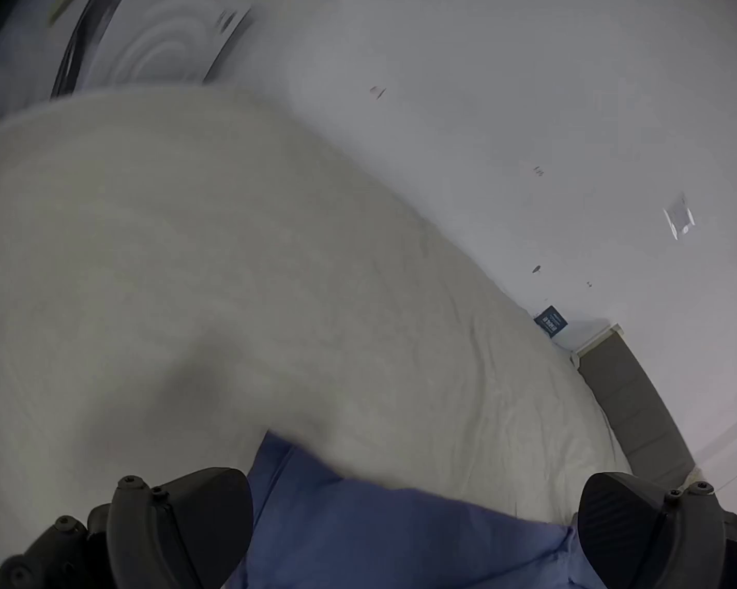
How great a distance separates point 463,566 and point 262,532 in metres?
0.21

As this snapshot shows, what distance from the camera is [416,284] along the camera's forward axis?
590mm

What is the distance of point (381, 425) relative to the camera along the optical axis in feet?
0.97

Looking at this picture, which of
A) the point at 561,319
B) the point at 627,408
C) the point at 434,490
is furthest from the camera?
the point at 561,319

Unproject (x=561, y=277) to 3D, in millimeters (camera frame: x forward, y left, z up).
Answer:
(1148, -873, 97)

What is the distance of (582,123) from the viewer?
80.4 cm

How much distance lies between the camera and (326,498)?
7.93 inches

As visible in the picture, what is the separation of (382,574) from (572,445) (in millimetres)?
692

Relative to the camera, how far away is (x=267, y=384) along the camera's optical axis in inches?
9.86

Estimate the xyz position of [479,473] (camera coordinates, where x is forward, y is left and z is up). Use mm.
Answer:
(330, -145, -243)

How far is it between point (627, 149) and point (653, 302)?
89.3cm

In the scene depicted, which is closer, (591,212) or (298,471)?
(298,471)

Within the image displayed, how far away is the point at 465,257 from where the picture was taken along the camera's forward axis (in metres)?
1.06

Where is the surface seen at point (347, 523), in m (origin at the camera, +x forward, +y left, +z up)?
(0.193, 0.025, -0.185)

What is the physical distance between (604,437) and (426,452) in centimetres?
99.7

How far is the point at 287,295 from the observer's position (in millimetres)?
343

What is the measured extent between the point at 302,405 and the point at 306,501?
3.47 inches

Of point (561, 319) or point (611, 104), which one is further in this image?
point (561, 319)

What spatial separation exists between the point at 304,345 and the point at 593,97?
1289mm

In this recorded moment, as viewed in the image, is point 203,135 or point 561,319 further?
point 561,319

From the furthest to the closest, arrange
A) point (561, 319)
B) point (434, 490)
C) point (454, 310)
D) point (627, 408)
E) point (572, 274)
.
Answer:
1. point (561, 319)
2. point (572, 274)
3. point (627, 408)
4. point (454, 310)
5. point (434, 490)

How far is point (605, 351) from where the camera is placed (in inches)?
44.36

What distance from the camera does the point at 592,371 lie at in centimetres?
112.1
